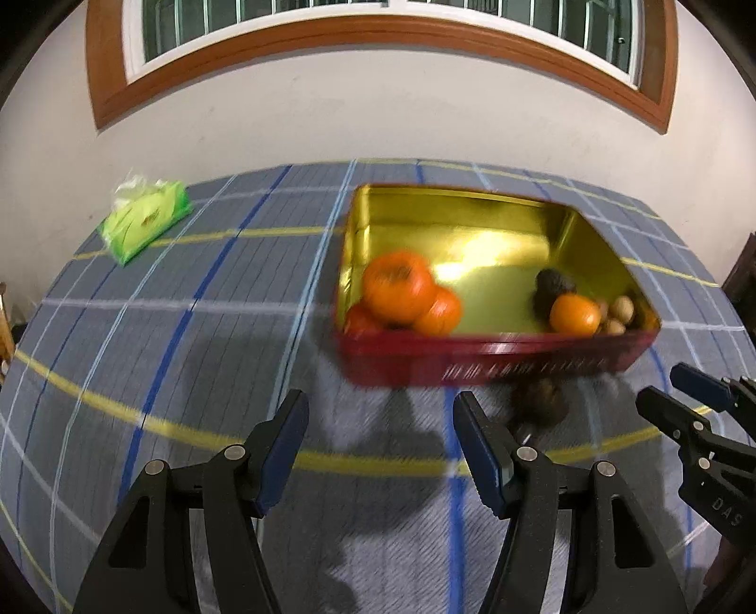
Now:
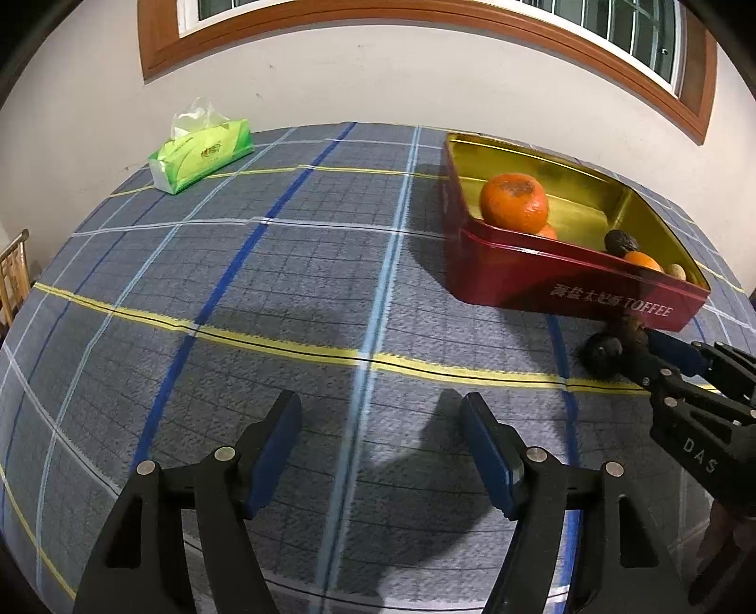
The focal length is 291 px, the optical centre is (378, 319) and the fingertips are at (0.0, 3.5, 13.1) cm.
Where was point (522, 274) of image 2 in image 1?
[404, 367]
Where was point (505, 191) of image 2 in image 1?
[380, 280]
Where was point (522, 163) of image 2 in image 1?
[450, 201]
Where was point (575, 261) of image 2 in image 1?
[464, 351]
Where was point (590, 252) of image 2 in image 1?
[485, 337]
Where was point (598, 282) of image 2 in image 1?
[501, 358]
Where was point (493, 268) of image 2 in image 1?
[371, 365]
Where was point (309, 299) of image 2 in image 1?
[223, 392]
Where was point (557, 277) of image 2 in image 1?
[445, 364]
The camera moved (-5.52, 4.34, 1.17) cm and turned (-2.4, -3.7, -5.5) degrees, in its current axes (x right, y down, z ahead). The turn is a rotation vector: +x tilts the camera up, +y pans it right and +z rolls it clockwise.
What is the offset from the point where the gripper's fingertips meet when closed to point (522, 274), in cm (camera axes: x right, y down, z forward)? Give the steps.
Same point in image 1: (404, 367)
Lens distortion: too large to triangulate
Depth ≈ 13.9 cm
Right of the camera ≈ 7.6 cm
Down from the camera ≈ -2.4 cm
From the fingertips = (right, down, depth) - fingertips = (7.6, -2.4, 13.9) - (0.0, 3.5, 13.1) = (7.6, -5.9, 0.8) cm
Between the fingers? no
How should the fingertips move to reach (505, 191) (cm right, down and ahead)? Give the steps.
Same point in image 1: (380, 280)
Lens distortion: too large to triangulate
Depth ≈ 13.4 cm
Right of the camera ≈ 6.7 cm
Down from the camera ≈ -6.9 cm
From the fingertips = (right, down, depth) - fingertips = (6.7, -6.9, 13.4) - (0.0, 3.5, 13.1) = (6.7, -10.4, 0.3) cm
Between the fingers? no
